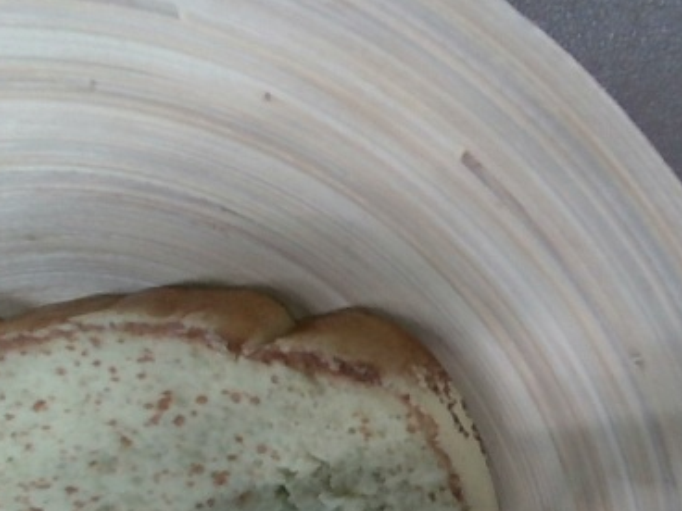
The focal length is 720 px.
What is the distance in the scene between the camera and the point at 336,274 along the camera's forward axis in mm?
140

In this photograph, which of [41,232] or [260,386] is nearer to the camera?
[260,386]

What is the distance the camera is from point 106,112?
13.7cm

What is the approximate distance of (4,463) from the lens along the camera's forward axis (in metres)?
0.14

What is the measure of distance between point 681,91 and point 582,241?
0.168 feet

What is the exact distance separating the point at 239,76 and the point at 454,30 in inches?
1.48

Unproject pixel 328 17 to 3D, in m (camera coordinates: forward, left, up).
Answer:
(0.120, 0.002, 0.038)

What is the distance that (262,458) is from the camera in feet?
0.44

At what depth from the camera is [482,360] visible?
13.2 centimetres

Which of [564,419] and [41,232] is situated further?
[41,232]

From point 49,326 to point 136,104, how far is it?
4.3cm

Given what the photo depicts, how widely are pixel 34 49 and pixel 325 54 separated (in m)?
0.05

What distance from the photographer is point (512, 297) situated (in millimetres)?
124

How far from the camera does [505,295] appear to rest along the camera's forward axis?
0.410 feet

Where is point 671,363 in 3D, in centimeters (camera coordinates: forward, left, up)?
(11.9, -5.8, -1.9)

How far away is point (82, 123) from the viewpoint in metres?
0.14

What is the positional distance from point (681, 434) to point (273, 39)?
0.326 ft

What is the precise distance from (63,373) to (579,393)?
95 millimetres

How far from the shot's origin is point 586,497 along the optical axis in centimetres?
13.1

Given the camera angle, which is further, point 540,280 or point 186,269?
point 186,269

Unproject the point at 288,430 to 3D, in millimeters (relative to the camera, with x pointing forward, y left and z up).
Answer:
(132, 10, -32)
